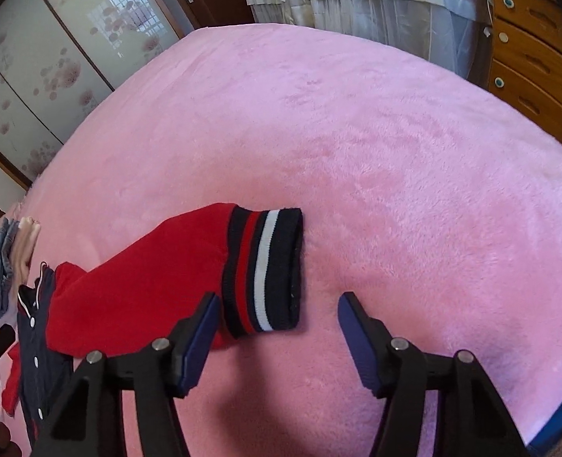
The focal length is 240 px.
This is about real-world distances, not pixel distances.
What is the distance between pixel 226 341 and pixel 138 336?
0.075 meters

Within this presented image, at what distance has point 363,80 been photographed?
0.196 m

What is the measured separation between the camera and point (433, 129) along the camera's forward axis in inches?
5.54

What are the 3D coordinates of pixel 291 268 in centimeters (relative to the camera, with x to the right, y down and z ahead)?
(0.5, 2.1, 12.2)

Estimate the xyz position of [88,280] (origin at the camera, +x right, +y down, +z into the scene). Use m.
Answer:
(-0.177, 0.046, 0.167)

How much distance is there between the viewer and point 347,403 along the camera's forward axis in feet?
0.281

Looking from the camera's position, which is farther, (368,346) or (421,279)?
(421,279)

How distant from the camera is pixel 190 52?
545 mm

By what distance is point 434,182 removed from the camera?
4.77 inches

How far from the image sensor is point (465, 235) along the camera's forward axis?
0.100 metres

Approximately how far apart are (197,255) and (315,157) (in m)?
0.102

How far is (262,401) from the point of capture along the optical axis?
0.098m

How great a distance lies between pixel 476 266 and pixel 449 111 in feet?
0.440

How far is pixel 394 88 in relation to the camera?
0.583ft

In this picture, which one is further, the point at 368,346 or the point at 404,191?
the point at 404,191

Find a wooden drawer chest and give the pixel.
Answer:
(535, 52)

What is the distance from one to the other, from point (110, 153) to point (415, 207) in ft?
1.540

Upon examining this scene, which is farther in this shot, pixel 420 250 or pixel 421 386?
pixel 420 250
